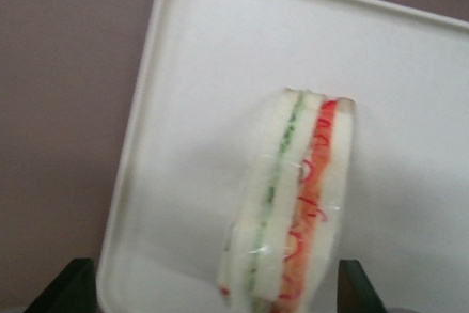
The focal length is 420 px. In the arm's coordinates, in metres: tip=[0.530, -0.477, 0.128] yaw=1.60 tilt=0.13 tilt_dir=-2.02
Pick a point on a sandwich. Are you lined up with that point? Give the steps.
Sandwich: pixel (288, 213)
Going straight down, the gripper lands at: (236, 227)
Error right in the picture: about 0.026 m
Error up in the picture: about 0.006 m
Picture right, in the arm's axes = (cos(yaw), sin(yaw)) = (cos(1.60), sin(1.60)) = (-0.029, 1.000)
Picture up, in the arm's axes = (-sin(yaw), cos(yaw)) = (-1.000, -0.029)
Move = error right * picture right + error up * picture up = 0.026 * (-0.029, 1.000) + 0.006 * (-1.000, -0.029) = (-0.007, 0.026) m
Goal = tip + move = (0.530, -0.477) + (-0.007, 0.026) = (0.523, -0.451) m
Length of the move = sqrt((-0.007)^2 + 0.026^2) = 0.027 m
Lined up (within 0.02 m)? 0.027 >= 0.02, so no
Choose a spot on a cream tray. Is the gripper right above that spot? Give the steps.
Cream tray: pixel (462, 149)
Going straight down, the gripper lands at: (236, 227)
Error right in the picture: about 0.136 m
Error up in the picture: about 0.029 m
Picture right, in the arm's axes = (cos(yaw), sin(yaw)) = (cos(1.60), sin(1.60)) = (-0.029, 1.000)
Picture up, in the arm's axes = (-sin(yaw), cos(yaw)) = (-1.000, -0.029)
Move = error right * picture right + error up * picture up = 0.136 * (-0.029, 1.000) + 0.029 * (-1.000, -0.029) = (-0.033, 0.135) m
Goal = tip + move = (0.530, -0.477) + (-0.033, 0.135) = (0.497, -0.342) m
Length of the move = sqrt((-0.033)^2 + 0.135^2) = 0.139 m
Lined up (within 0.02 m)? 0.139 >= 0.02, so no
